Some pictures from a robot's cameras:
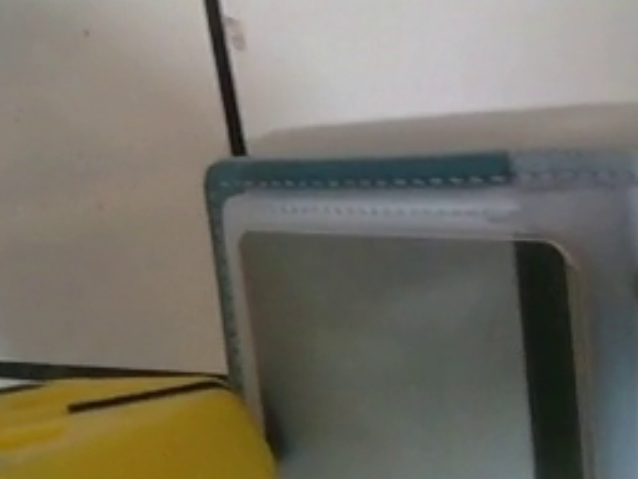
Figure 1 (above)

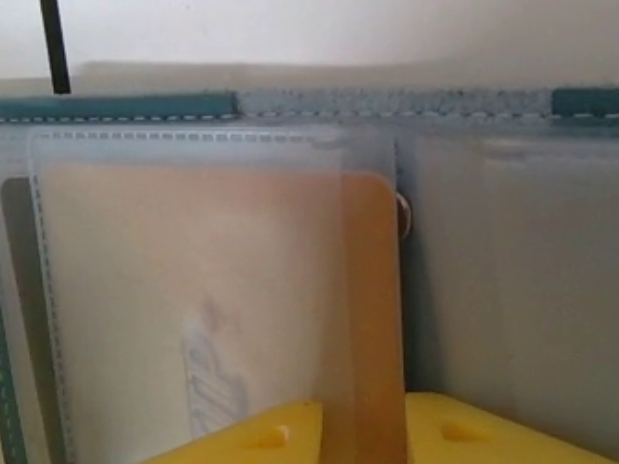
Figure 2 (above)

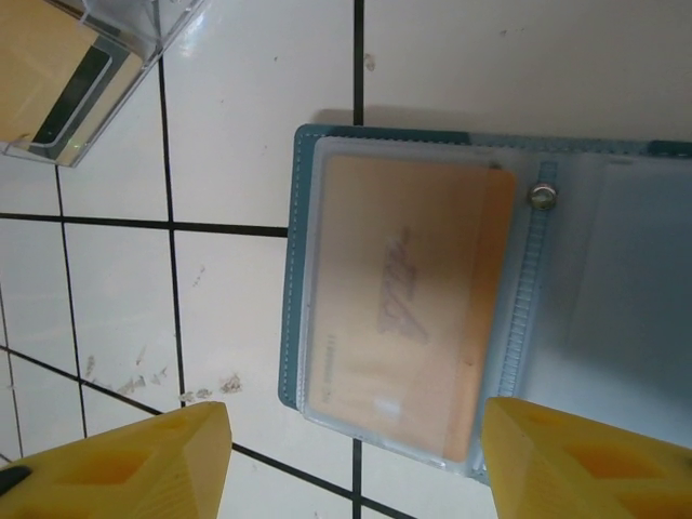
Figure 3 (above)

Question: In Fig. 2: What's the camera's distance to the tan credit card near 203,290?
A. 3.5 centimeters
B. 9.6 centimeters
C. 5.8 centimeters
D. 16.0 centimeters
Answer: B.

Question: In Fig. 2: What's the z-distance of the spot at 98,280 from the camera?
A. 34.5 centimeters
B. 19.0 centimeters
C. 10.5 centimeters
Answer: C.

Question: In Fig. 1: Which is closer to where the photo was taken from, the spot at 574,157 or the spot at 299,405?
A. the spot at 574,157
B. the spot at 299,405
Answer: A.

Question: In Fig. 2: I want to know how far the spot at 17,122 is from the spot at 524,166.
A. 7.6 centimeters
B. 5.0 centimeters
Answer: A.

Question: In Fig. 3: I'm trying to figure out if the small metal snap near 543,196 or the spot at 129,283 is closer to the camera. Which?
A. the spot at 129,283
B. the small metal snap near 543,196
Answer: B.

